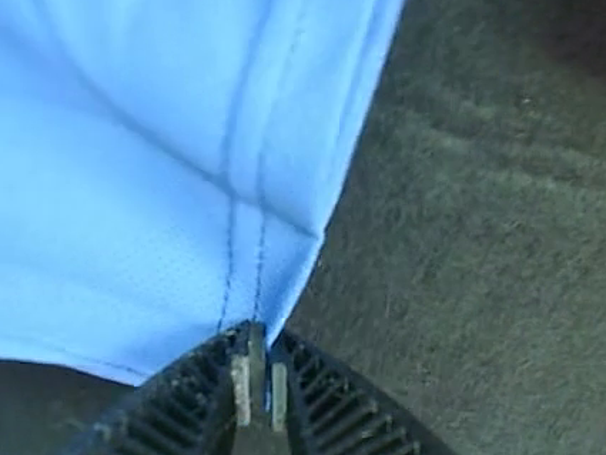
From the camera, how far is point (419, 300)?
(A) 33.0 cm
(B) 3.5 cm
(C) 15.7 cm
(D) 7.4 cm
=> (C)
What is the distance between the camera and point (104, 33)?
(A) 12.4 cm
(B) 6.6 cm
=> (A)
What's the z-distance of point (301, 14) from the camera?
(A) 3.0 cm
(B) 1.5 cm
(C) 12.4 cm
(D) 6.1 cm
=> (C)
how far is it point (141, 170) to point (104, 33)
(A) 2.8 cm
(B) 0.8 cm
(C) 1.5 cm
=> (A)
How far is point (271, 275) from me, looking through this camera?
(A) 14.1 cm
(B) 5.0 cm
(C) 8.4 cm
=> (A)
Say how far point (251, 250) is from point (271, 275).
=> 0.7 cm
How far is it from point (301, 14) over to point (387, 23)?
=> 1.7 cm
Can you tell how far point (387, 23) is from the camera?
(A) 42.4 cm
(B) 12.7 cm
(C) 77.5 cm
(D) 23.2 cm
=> (B)
